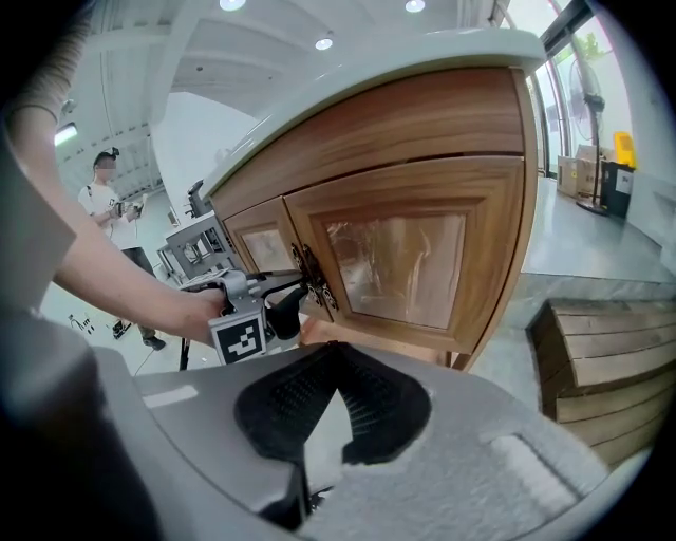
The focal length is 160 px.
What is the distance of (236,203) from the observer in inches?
10.96

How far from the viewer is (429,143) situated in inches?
3.97

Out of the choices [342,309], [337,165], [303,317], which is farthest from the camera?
[303,317]

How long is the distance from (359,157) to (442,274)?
15.5 centimetres

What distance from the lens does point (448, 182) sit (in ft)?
0.368

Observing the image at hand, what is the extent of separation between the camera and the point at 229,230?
0.366 meters

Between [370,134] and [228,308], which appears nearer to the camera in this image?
[370,134]

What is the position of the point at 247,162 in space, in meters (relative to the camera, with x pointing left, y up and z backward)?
(0.140, 0.164, -0.202)

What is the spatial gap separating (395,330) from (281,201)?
28.1 centimetres

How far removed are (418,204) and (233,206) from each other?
1.110 feet

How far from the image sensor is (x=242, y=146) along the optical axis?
17.3 centimetres

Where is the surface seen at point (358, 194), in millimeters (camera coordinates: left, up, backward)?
(-22, 77, -161)

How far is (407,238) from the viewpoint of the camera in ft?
0.546

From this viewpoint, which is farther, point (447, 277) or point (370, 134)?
point (447, 277)

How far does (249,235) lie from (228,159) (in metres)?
0.166

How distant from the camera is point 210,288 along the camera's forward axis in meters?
0.172

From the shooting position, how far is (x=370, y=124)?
0.367ft

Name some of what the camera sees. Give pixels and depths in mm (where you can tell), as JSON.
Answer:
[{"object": "knobs", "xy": [311, 276], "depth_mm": 280}, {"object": "person", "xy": [107, 201]}, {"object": "white sink counter", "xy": [348, 79]}]
